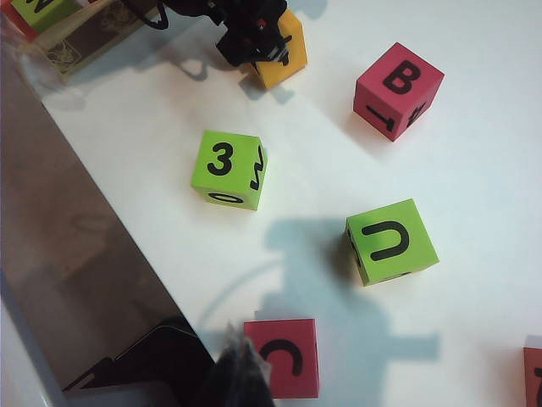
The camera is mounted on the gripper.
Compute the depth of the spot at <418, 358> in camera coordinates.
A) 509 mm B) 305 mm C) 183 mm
B
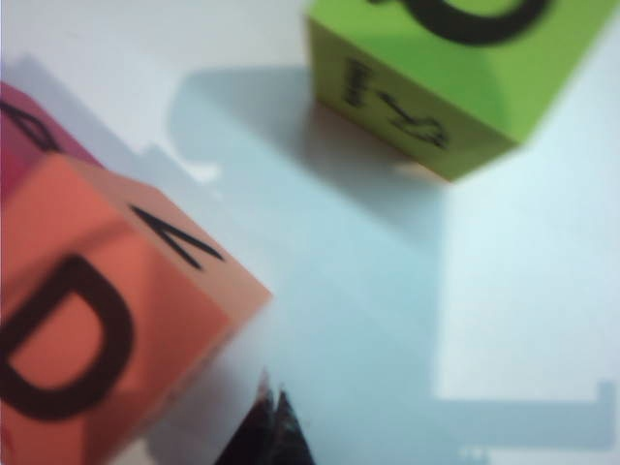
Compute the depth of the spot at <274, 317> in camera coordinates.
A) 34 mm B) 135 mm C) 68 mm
B
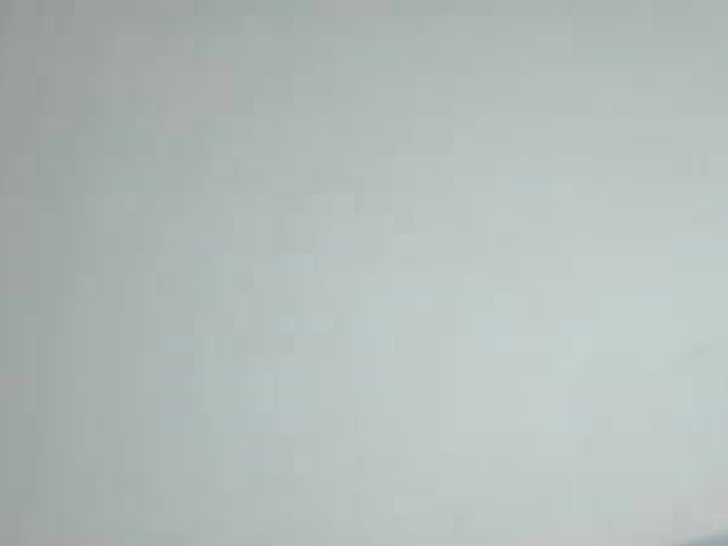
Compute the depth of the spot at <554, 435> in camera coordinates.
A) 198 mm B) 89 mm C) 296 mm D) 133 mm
C
